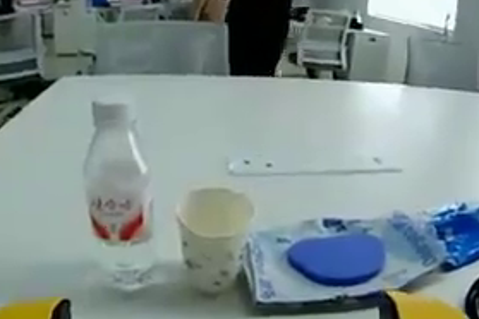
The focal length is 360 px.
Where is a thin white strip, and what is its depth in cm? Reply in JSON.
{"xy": [316, 167], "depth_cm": 57.0}
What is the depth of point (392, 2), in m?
3.768
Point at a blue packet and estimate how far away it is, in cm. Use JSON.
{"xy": [464, 232], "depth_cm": 38.4}
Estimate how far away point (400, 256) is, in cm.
35.1
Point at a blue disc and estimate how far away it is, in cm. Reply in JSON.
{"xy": [335, 258], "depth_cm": 35.1}
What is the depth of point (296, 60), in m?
3.375
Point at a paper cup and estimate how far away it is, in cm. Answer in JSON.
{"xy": [213, 239], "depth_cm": 28.3}
